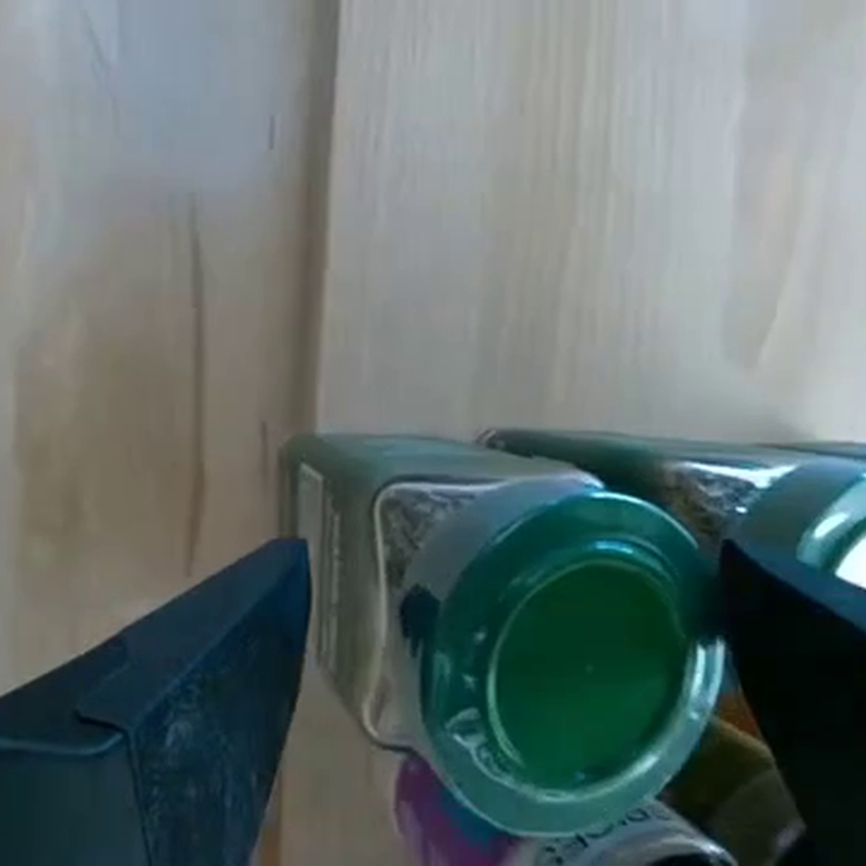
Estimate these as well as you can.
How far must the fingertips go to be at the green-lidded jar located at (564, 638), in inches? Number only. 0.6
